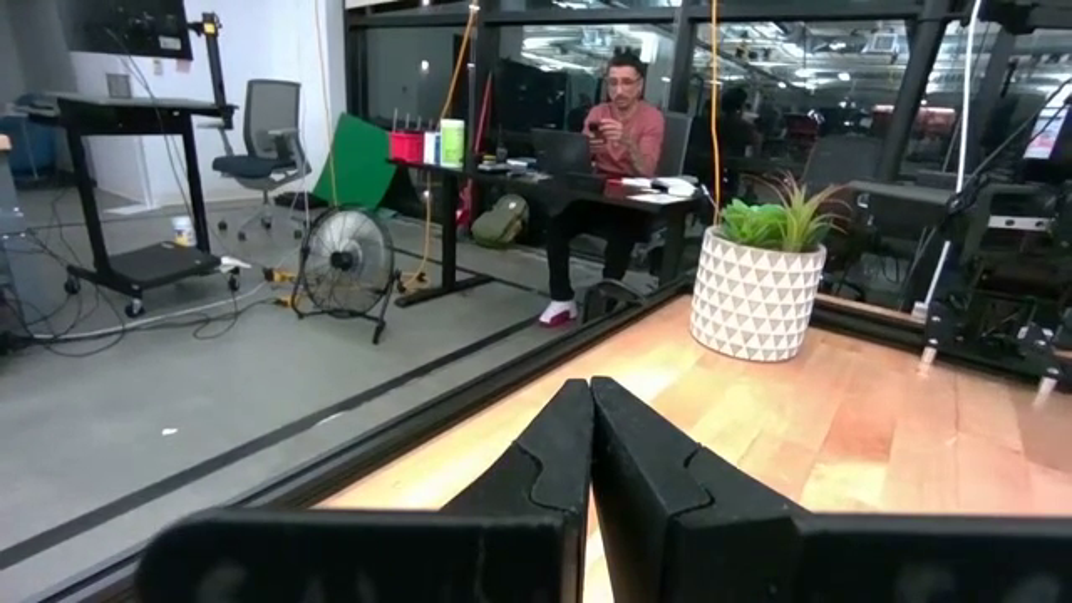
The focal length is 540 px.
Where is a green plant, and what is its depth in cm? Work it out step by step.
Position in the image: (788, 225)
Opposite edges: (727, 206), (835, 221)
Span in the image = sqrt((835 - 727)^2 + (221 - 206)^2) = 109 px
Real span: about 11.5 cm
Depth = focal length * real span / span in the image = 540 * 11.5 / 109 = 57.0 cm
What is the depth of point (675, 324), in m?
0.691
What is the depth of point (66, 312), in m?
2.464
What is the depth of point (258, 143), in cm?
336.0
